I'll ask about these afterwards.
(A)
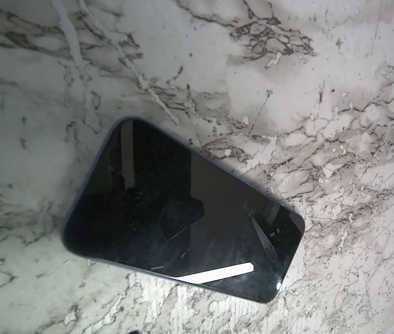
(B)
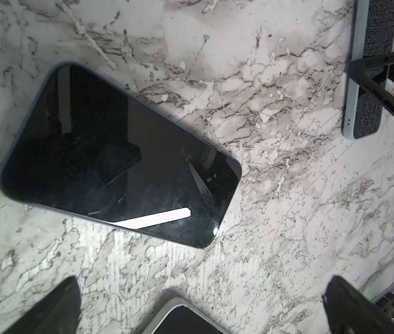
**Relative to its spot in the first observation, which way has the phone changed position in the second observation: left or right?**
left

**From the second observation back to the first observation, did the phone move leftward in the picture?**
no

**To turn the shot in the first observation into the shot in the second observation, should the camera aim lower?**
yes

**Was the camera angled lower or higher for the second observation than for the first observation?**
lower

